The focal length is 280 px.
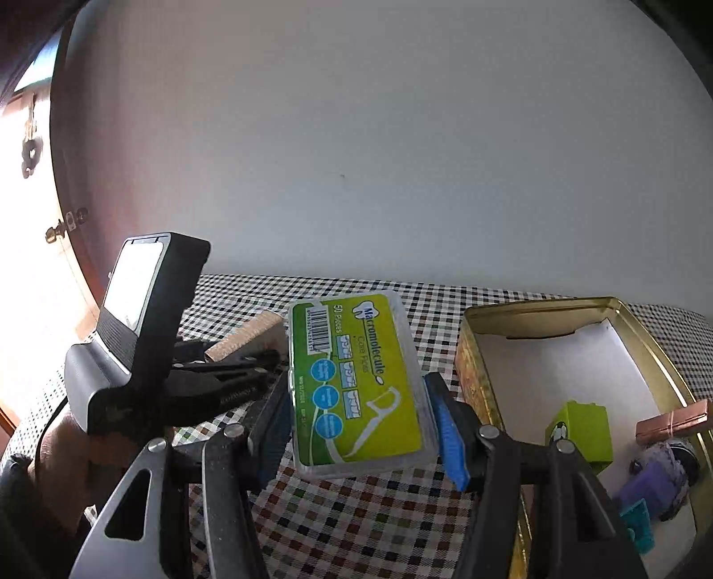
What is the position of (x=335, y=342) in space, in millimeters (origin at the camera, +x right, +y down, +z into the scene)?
(-11, 14, 124)

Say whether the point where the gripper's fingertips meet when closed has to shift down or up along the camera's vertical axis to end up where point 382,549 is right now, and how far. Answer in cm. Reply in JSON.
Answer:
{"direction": "down", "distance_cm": 8.8}

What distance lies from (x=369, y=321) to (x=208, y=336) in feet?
0.755

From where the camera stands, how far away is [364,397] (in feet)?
0.349

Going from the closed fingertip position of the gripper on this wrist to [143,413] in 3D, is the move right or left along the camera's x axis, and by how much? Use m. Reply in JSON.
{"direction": "left", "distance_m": 0.105}

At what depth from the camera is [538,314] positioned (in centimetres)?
20.3

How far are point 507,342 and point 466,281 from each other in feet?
0.440

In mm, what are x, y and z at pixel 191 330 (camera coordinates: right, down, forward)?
(-204, 22, 293)

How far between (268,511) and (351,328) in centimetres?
12.1

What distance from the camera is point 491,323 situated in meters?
0.205

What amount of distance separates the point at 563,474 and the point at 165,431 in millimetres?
168

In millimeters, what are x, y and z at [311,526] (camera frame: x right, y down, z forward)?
(-27, 121, 120)

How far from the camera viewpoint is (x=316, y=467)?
0.297 ft

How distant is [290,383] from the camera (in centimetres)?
11.2

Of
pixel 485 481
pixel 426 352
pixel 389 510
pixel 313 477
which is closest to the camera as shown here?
pixel 485 481

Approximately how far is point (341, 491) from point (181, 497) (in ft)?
0.347

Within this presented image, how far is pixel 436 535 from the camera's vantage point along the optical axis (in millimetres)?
108

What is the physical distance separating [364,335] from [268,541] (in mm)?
131

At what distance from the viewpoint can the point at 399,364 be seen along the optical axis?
11.7cm

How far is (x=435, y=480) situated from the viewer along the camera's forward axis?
5.42 inches

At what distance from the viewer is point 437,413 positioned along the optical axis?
10.0cm

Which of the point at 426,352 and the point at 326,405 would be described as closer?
the point at 326,405

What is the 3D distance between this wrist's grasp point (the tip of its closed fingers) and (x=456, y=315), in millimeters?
177

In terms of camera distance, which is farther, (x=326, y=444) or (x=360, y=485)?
(x=360, y=485)

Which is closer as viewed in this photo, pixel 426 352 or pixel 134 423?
pixel 134 423

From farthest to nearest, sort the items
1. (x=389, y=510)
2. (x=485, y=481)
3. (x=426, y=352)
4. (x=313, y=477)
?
(x=426, y=352) > (x=389, y=510) > (x=313, y=477) > (x=485, y=481)

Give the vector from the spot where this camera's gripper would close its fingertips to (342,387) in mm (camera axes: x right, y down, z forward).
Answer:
(-8, -6, -20)
